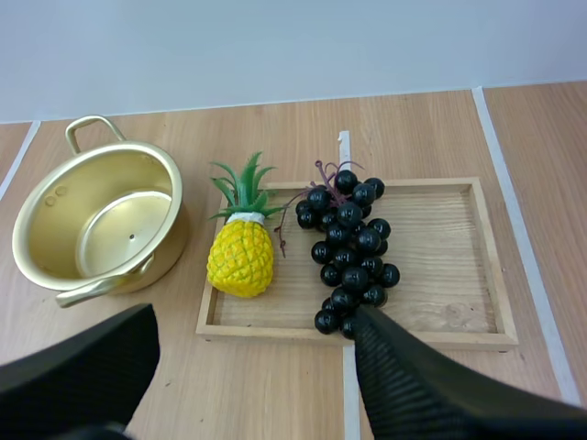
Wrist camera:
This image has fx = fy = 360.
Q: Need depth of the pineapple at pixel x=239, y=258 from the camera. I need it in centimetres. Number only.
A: 29.1
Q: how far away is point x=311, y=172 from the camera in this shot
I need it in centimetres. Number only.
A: 40.8
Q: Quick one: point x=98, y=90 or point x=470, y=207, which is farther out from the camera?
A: point x=98, y=90
